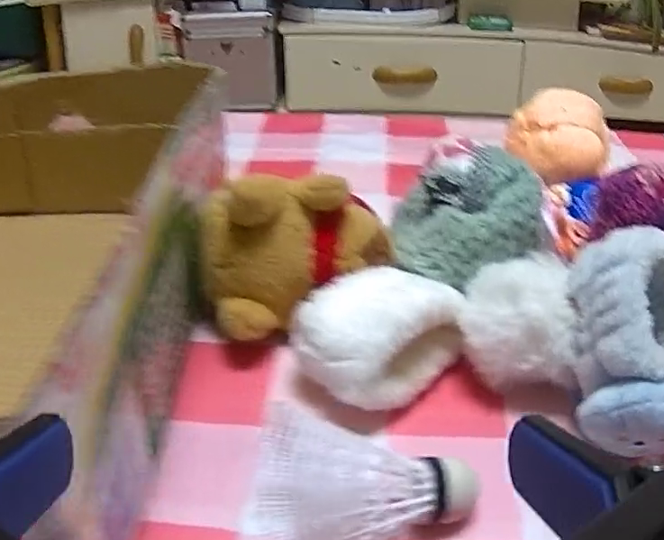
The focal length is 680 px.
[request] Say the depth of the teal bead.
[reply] I don't see any teal bead in this image.
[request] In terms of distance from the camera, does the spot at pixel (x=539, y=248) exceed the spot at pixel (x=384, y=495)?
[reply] Yes.
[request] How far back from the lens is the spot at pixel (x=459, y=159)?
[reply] 33.5 cm.
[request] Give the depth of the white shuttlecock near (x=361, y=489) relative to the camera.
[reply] 21.7 cm.
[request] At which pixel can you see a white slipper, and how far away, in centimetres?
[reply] (x=375, y=350), 25.0 cm
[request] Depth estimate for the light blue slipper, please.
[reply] 23.2 cm.
